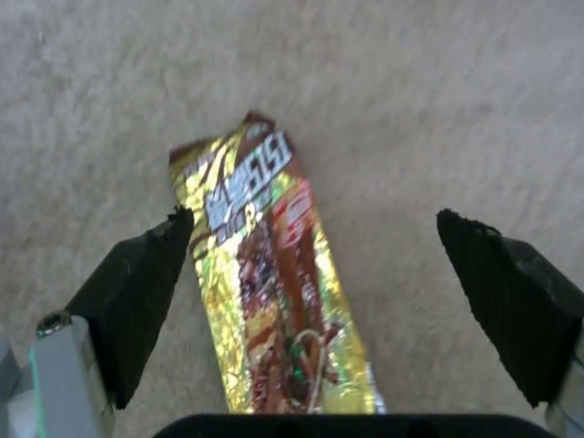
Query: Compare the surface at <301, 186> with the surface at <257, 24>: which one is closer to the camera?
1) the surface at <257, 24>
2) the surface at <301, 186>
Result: 2
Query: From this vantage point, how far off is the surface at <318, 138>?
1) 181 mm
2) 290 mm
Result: 1
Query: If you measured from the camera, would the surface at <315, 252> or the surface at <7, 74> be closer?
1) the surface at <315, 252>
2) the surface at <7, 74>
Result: 1
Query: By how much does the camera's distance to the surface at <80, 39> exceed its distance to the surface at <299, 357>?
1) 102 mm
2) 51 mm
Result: 2
